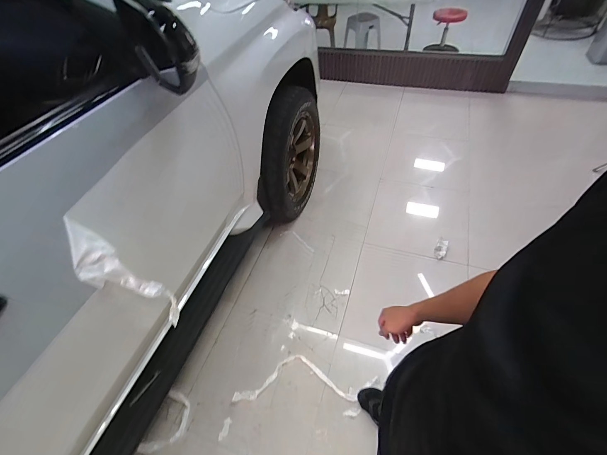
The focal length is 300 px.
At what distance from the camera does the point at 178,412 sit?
1351 millimetres

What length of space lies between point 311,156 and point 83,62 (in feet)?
4.537

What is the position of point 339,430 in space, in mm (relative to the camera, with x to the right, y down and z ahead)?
(156, 873, 1270)

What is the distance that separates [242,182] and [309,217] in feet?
2.422

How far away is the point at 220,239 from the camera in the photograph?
1482mm

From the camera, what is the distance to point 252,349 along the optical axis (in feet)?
5.007

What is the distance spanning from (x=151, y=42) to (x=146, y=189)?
57.0cm

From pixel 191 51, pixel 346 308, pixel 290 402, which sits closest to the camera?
pixel 191 51

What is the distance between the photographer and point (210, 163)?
4.059 ft

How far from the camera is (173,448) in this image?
4.187 feet

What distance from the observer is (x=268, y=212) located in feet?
5.317

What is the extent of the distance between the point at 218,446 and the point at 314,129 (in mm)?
1797

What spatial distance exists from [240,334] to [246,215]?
0.633 m

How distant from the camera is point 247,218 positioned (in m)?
1.500

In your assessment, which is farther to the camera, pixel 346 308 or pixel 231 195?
pixel 346 308

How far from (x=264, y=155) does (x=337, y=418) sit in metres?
1.277

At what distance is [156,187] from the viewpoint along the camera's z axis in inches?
46.11

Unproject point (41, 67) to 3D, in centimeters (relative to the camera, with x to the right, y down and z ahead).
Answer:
(-89.4, -54.5, 100.9)

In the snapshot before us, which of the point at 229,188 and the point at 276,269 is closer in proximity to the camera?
the point at 229,188

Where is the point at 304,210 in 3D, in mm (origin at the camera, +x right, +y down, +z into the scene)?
(7, -115, 2020)

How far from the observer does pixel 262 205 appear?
1.565 metres

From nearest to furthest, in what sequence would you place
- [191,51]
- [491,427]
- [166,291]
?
[491,427] → [191,51] → [166,291]

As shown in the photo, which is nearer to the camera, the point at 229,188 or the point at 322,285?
the point at 229,188
